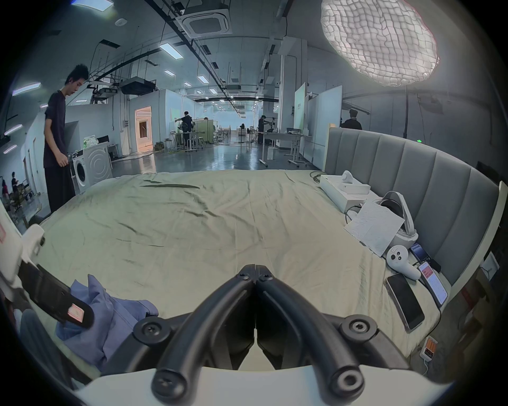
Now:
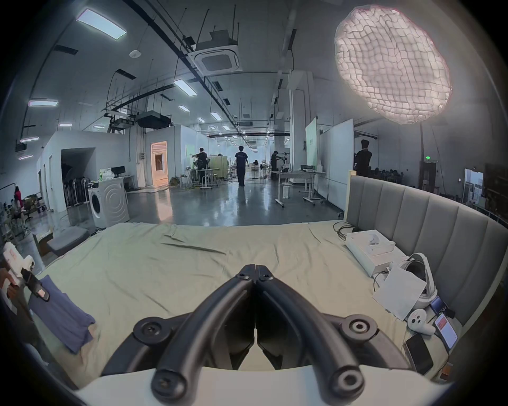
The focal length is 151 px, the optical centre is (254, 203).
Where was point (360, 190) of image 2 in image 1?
[337, 141]
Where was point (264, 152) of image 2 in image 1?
[253, 117]
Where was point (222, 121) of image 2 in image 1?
[210, 85]
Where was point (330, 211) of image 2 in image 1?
hidden
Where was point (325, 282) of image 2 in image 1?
[294, 210]
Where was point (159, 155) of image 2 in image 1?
[144, 122]
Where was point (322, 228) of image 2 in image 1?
[298, 174]
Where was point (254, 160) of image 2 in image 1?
[240, 124]
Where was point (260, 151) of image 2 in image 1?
[248, 116]
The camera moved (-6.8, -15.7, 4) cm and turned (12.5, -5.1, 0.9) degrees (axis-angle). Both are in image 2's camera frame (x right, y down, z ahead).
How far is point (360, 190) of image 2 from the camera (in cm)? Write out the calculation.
Match in image 1: (337, 141)
Lens distortion: too large to triangulate
Depth by eye ≈ 83.9 cm
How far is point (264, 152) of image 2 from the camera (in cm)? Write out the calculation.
Match in image 1: (253, 117)
Lens distortion: too large to triangulate
Depth by eye ≈ 693.0 cm
